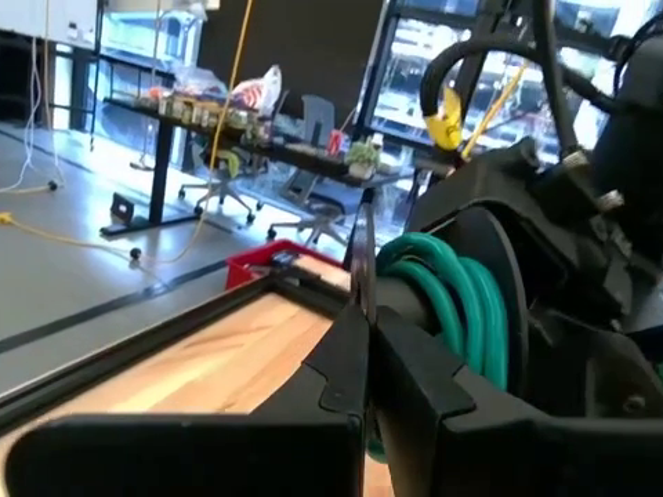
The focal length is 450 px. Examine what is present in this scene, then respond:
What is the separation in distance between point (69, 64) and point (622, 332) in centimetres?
540.8

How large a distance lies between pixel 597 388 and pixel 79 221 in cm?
319.0

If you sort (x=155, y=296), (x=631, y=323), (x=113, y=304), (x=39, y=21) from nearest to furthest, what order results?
(x=631, y=323), (x=113, y=304), (x=155, y=296), (x=39, y=21)

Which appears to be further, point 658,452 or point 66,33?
point 66,33

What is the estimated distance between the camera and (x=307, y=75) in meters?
3.447

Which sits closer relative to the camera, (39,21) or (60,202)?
(60,202)

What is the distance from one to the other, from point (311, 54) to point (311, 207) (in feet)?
3.829

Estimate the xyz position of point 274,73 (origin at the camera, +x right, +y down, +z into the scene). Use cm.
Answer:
(-45.2, -136.1, 347.5)

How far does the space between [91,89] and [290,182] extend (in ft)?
8.602

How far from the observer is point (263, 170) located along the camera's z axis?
11.915ft

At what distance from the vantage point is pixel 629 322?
149 millimetres

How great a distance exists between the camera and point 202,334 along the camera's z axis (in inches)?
20.57

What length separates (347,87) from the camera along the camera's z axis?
11.021ft

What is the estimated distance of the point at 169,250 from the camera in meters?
2.787

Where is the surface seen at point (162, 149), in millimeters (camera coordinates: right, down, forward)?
(-1100, -640, 2862)

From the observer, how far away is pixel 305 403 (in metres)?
0.060

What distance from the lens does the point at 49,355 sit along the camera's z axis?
5.330 feet

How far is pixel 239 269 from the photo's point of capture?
239.9cm

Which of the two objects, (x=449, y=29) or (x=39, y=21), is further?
(x=39, y=21)

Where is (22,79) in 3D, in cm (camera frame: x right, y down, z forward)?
(-297.0, -162.6, 417.2)

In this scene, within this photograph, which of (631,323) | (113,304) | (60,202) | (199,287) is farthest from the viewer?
(60,202)

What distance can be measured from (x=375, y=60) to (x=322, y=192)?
1.033 meters

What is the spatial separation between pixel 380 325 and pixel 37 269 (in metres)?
2.546
